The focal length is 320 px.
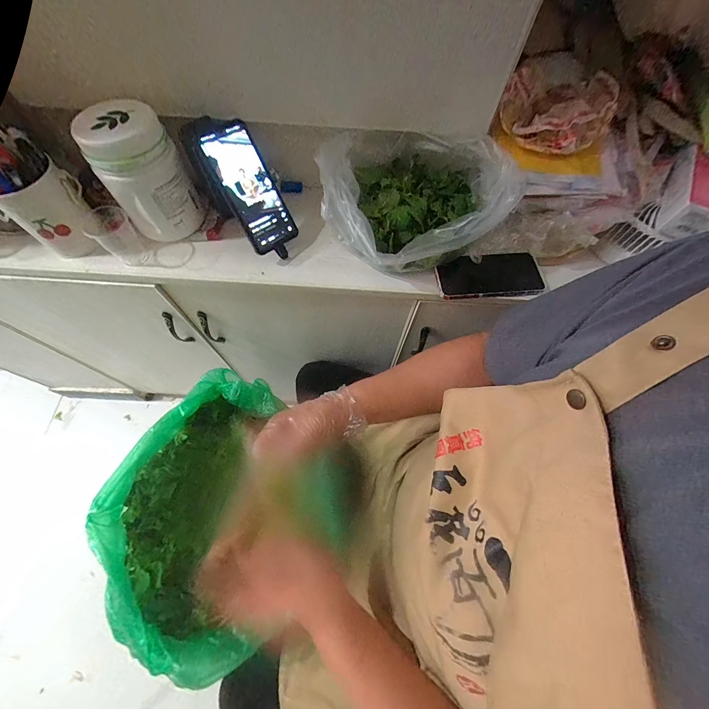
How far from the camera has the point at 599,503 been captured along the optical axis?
189 mm

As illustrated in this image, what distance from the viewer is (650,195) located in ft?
1.47

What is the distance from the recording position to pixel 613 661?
161 mm

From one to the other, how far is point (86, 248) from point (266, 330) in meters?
0.30

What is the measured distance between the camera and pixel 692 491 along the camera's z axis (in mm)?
164

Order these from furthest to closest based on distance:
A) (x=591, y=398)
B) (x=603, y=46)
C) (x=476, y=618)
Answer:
(x=603, y=46)
(x=476, y=618)
(x=591, y=398)

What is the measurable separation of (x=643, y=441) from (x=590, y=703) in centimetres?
13.9

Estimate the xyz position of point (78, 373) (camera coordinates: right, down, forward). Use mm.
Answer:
(-822, 58, 961)

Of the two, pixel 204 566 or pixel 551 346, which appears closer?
pixel 551 346

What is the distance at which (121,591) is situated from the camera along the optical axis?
1.301 ft

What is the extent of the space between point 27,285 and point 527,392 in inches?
29.22

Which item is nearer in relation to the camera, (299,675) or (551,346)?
(551,346)

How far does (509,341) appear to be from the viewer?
391 millimetres

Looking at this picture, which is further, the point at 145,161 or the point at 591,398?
the point at 145,161

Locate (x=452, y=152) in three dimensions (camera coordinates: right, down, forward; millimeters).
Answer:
(134, -277, 441)

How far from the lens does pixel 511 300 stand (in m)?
0.49

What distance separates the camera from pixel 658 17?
0.37 metres

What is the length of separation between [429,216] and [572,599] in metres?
0.44

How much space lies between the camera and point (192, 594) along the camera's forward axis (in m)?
0.45

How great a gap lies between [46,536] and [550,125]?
5.269 feet

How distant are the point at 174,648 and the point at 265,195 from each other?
0.59 metres

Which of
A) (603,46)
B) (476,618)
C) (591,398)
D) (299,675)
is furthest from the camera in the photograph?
(299,675)

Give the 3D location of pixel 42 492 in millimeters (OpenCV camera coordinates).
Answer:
(-1061, 471, 1097)
